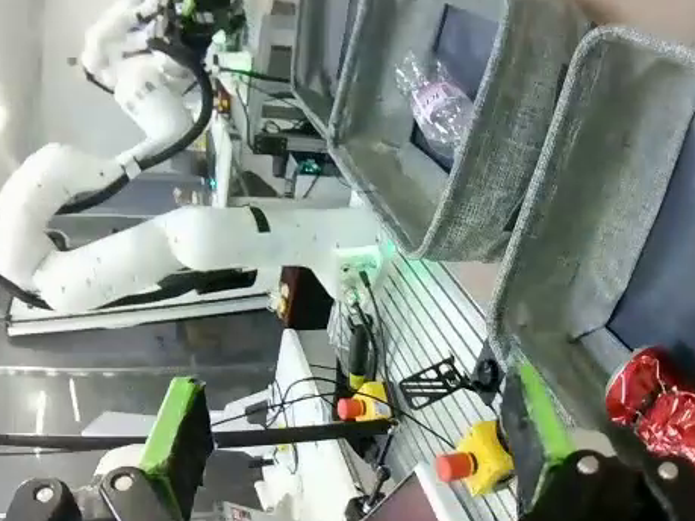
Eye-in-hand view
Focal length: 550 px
How far from the camera would you say the spot at (40,20) is in cm? Leave out the unit. 431
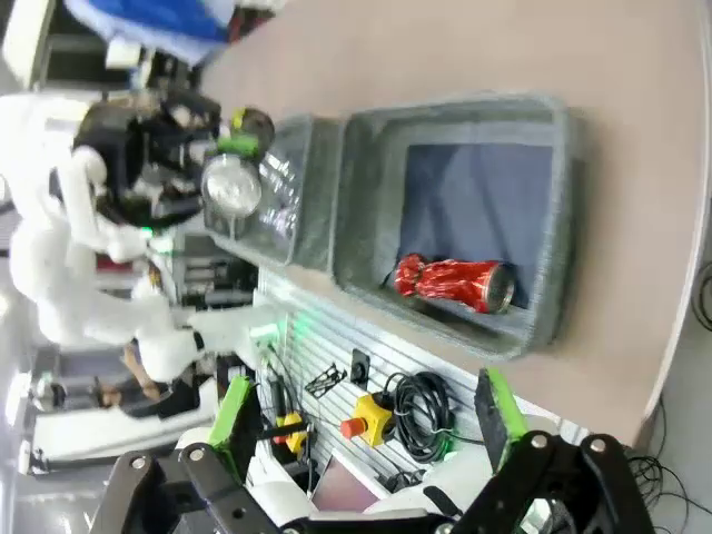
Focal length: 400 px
How far from the camera would you say the spot at (401,418) is in cm? Leave out the unit. 72
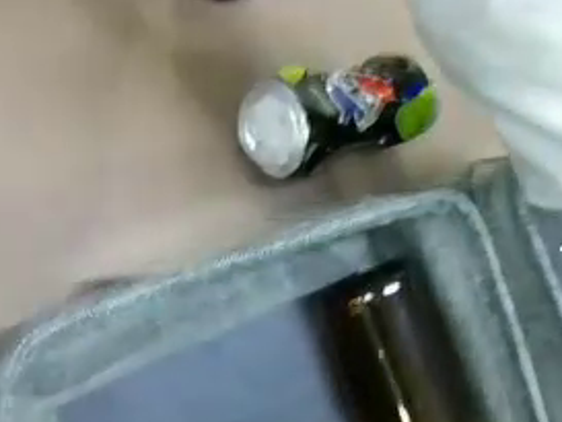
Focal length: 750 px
How far from the camera would you say the spot at (525,313) is in cm? Leave out the unit. 44
